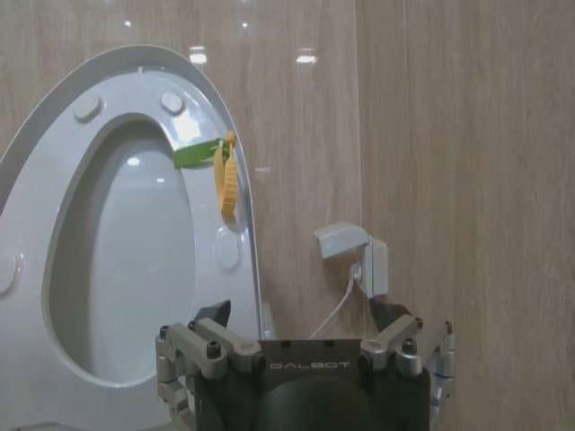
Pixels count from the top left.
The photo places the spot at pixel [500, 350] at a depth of 36.9 cm.
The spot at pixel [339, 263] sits 80.8 cm from the camera.
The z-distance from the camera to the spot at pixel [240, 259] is 41.0 cm.
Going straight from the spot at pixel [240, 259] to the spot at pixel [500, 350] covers 35.4 cm.
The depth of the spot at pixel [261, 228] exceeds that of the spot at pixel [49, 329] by 40.2 cm.
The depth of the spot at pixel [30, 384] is 37.3 cm.
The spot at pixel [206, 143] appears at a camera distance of 43.5 cm.
